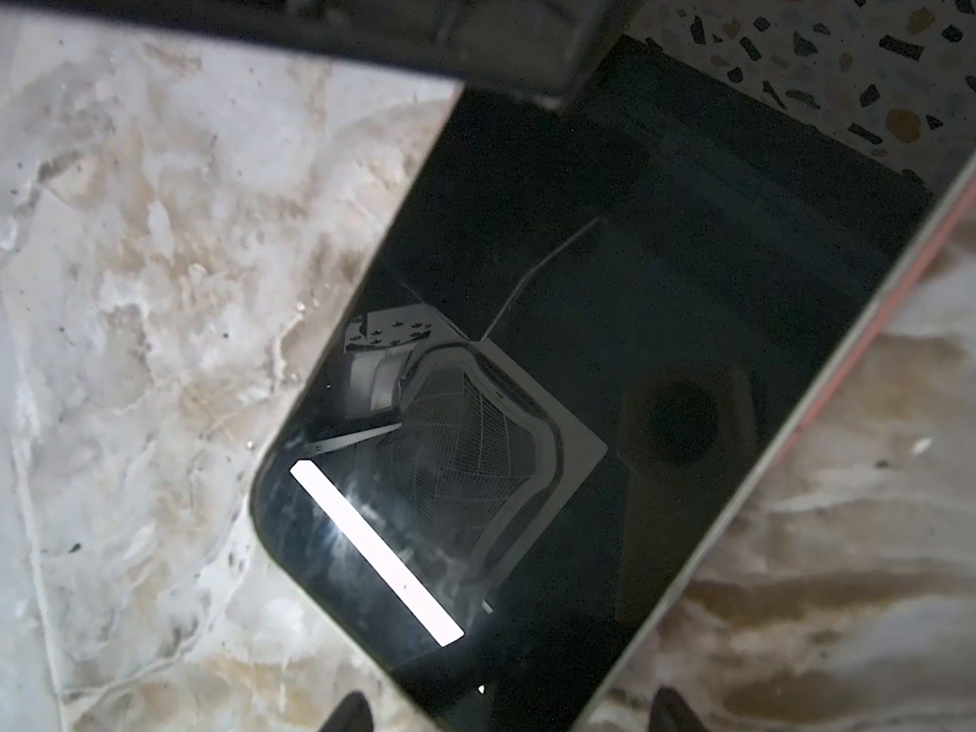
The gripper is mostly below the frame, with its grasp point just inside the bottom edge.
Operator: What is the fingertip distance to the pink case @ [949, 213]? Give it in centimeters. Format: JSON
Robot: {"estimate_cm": 10.4}
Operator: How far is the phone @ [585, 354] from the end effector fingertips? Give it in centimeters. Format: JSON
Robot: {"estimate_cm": 6.2}
